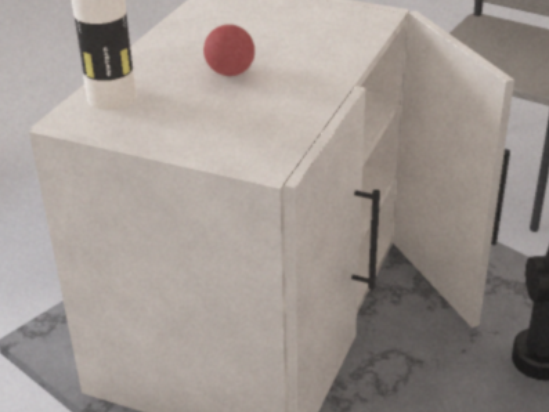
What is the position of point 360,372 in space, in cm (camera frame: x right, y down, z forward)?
(12.8, 24.9, 138.7)

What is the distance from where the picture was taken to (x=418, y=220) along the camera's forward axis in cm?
151.9

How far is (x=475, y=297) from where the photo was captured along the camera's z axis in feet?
4.65

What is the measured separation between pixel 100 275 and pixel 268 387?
0.26 meters

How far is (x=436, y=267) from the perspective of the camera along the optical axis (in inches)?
59.31

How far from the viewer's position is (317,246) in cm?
113.7

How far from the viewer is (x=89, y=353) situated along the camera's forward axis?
51.65 inches

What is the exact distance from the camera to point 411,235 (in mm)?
1557

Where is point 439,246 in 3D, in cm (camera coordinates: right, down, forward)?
(26.4, 6.6, 147.9)

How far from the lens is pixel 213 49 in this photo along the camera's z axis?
3.848ft

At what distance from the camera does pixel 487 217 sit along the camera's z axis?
132.3 cm

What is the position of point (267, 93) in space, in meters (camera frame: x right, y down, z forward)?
(-0.009, -0.143, 1.176)

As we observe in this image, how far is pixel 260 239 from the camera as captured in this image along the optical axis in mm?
1061
